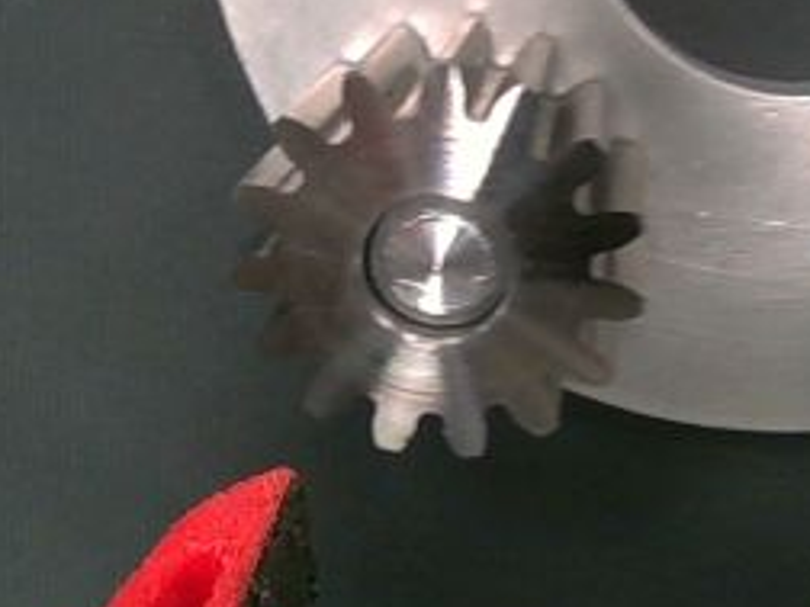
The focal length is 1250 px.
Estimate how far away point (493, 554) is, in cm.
16.7
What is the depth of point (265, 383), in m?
0.162
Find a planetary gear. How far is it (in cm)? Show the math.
Location: (435, 200)
Opposite edges: (257, 247), (639, 232)
Span in pixels = sqrt((639 - 257)**2 + (247 - 232)**2) = 382 px
Real span ~ 3.7 cm
Distance = focal length * real span / span in pixels = 1250 * 3.7 / 382 = 12.1 cm
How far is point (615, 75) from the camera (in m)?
0.139
